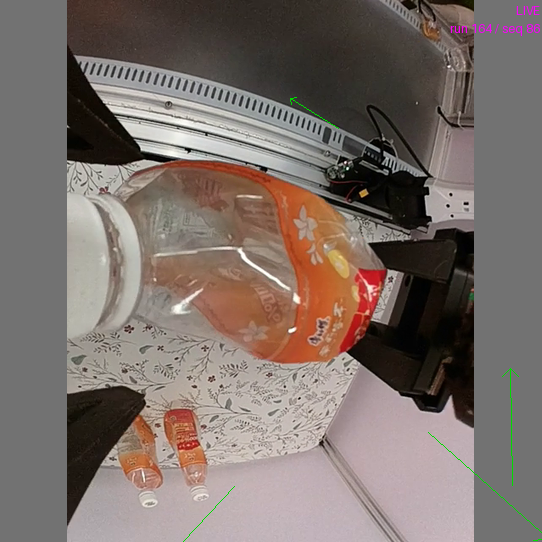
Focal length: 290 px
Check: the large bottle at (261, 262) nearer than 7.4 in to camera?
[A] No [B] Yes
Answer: [B] Yes
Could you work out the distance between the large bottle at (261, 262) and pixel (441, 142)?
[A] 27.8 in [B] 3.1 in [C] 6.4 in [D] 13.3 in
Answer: [A] 27.8 in
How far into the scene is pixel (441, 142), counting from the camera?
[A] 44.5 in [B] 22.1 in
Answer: [B] 22.1 in
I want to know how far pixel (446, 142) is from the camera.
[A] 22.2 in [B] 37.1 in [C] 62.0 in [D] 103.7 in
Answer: [A] 22.2 in
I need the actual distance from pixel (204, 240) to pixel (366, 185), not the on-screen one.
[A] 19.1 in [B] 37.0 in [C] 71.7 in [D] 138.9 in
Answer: [A] 19.1 in
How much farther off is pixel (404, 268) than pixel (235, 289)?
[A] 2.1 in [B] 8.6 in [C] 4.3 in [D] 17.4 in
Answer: [A] 2.1 in
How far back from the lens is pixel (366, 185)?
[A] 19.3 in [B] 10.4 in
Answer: [A] 19.3 in
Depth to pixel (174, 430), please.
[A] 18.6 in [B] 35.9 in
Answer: [A] 18.6 in
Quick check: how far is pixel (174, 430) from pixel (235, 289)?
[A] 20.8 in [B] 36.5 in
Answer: [A] 20.8 in
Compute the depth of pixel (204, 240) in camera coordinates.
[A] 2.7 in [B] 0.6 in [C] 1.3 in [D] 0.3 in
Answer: [A] 2.7 in
